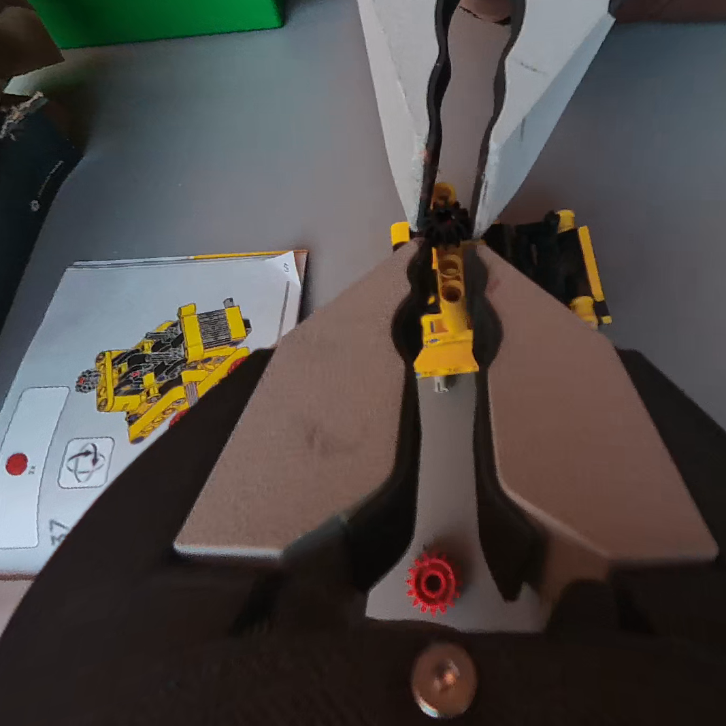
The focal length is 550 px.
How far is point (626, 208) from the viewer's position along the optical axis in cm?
20.7

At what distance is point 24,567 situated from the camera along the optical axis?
213 millimetres

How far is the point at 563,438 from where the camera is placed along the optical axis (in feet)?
0.252

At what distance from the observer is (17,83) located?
293 millimetres

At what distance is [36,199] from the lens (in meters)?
0.253

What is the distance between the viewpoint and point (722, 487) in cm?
6.7

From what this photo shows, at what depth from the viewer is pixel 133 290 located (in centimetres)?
23.7

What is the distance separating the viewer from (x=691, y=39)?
0.734 ft

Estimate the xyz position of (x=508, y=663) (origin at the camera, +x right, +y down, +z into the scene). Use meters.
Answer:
(0.014, 0.027, 0.053)

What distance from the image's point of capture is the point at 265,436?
0.084m
